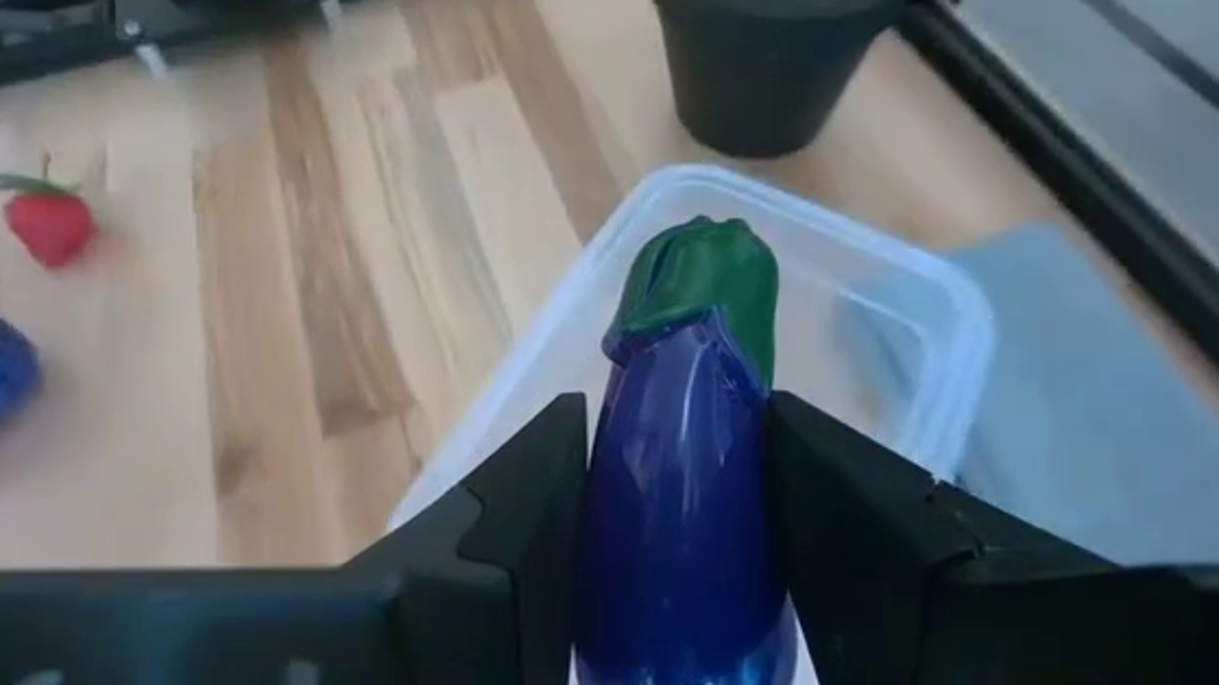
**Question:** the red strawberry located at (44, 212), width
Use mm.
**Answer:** 29 millimeters.

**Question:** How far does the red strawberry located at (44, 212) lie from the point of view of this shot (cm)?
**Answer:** 32.7 centimeters.

